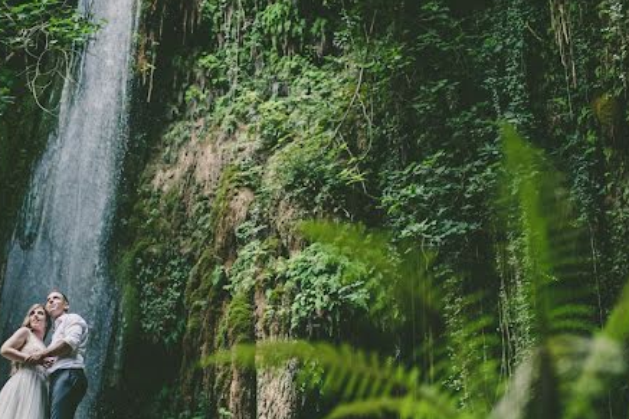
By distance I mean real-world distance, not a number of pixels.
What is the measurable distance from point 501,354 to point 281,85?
4173mm

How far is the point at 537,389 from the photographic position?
6.56 feet

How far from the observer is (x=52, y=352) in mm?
7688

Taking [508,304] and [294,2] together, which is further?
[294,2]

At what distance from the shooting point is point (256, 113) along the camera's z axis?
8.91 m

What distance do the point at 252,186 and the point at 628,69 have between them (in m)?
3.79

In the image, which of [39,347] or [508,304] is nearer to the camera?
[508,304]

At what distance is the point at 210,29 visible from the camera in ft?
33.6

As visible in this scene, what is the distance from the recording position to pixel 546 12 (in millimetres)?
6625

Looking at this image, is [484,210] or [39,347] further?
[39,347]

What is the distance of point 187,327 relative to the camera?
873 cm

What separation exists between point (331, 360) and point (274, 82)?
23.6 ft

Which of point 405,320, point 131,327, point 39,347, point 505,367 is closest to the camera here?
point 505,367

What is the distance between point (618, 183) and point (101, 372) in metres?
5.87

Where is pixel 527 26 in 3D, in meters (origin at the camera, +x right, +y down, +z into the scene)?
(1.52, -1.31, 6.68)

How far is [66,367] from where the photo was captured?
773 cm

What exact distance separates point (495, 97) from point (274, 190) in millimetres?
2255

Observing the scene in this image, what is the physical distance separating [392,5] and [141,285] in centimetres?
398

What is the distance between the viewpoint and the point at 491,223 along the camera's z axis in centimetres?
629

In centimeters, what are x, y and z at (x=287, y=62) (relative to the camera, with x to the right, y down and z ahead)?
(-29, -147, 897)

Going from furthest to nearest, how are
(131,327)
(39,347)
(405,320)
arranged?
(131,327), (39,347), (405,320)

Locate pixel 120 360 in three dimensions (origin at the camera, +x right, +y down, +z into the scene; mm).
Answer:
(-2115, 1645, 9243)

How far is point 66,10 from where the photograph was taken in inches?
428
